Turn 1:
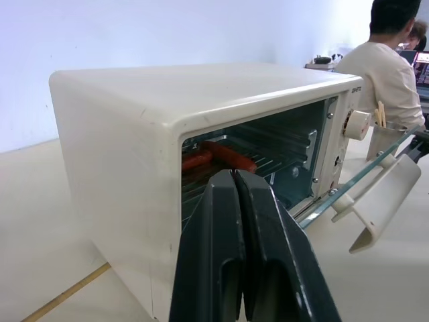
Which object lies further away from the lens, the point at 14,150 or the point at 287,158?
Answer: the point at 14,150
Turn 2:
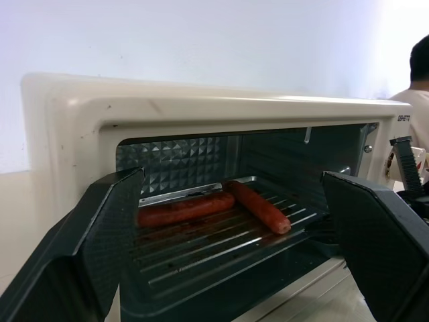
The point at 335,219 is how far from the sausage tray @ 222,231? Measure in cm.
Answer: 21.3 centimeters
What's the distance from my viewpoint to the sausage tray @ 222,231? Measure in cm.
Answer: 29.6 centimeters
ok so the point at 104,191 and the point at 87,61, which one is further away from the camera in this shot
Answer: the point at 87,61
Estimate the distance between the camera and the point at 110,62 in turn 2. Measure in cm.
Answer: 52.5 centimeters
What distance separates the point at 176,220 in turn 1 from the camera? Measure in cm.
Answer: 14.9 centimeters
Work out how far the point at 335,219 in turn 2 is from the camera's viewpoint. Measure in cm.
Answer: 9.4 centimeters
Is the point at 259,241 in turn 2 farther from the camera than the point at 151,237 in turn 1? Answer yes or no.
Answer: yes
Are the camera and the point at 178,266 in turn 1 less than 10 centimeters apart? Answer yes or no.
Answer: yes
